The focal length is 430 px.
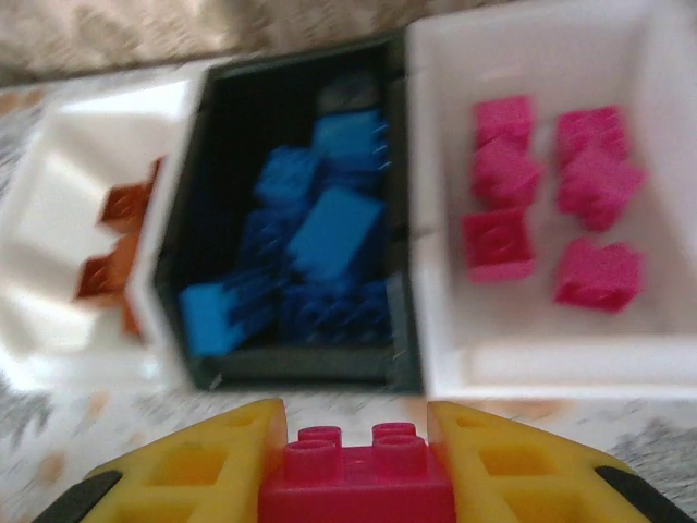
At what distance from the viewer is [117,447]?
0.819 feet

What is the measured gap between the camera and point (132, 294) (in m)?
0.197

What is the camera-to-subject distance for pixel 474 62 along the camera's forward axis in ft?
0.710

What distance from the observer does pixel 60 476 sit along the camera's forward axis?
0.825ft

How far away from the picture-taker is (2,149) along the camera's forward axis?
41.5 centimetres

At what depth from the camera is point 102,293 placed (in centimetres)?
27.1

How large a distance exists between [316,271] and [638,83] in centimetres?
18.5

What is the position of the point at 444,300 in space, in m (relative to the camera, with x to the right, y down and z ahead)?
(0.037, 0.015, 0.167)

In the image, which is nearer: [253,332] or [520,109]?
[253,332]

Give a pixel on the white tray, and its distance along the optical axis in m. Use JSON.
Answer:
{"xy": [545, 371], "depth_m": 0.166}

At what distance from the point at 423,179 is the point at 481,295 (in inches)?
3.22

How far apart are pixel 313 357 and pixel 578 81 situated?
0.194 meters

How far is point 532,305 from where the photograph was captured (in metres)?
0.219

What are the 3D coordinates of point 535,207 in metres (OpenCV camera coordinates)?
(0.104, -0.030, 0.240)

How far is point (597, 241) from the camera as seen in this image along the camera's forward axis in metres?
0.223

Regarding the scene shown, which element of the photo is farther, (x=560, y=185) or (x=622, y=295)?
(x=560, y=185)

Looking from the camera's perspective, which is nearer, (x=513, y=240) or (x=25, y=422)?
(x=513, y=240)

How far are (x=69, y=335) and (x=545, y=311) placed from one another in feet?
0.965

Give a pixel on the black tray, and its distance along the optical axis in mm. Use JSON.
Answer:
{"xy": [294, 369], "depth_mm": 196}

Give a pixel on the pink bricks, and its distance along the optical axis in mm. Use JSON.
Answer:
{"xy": [508, 174], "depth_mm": 219}
